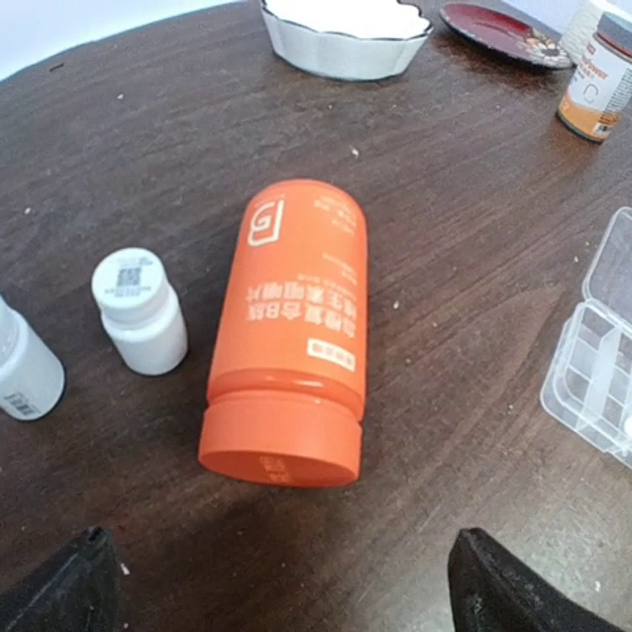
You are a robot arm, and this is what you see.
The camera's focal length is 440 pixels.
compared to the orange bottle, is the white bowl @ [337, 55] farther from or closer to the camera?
farther

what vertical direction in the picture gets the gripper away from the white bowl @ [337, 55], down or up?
down

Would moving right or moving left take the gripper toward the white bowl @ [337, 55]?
right

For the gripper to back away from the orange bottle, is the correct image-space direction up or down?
down

